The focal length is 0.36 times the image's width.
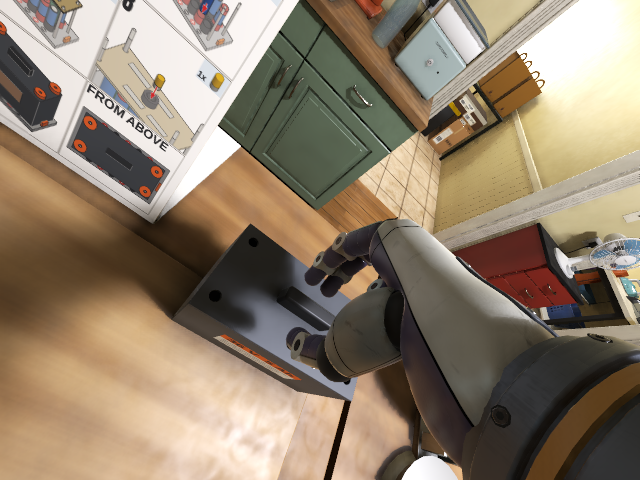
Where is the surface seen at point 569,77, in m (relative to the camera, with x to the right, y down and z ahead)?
(2.433, -1.584, 2.436)

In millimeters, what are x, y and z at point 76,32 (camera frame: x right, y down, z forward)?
(-210, -179, 215)

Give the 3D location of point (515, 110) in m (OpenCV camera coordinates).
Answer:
(2.152, -1.425, 2.750)

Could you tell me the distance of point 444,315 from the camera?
0.245ft

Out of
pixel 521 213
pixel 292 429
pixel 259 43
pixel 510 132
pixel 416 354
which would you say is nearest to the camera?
pixel 416 354

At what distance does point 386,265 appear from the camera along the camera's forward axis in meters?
0.113

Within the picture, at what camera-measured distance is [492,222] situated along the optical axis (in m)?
1.869

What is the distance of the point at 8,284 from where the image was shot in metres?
0.208

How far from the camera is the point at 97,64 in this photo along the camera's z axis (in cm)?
22.5

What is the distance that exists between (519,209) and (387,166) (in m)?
1.145

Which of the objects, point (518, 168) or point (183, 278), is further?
point (518, 168)

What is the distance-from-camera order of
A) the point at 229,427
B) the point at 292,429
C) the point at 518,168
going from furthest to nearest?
the point at 518,168, the point at 292,429, the point at 229,427

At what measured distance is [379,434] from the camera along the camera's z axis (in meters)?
0.371

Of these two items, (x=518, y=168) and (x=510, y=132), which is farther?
(x=510, y=132)

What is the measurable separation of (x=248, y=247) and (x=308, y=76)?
103.8 cm

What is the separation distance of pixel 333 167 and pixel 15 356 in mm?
1228

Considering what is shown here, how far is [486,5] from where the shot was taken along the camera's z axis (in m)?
1.124

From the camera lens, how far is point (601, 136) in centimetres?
175.3

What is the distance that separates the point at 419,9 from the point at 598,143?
5.279 ft

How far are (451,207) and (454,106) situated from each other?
1342 millimetres

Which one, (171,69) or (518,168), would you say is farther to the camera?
(518,168)

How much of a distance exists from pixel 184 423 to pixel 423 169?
318.4 centimetres

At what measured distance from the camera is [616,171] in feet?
4.597
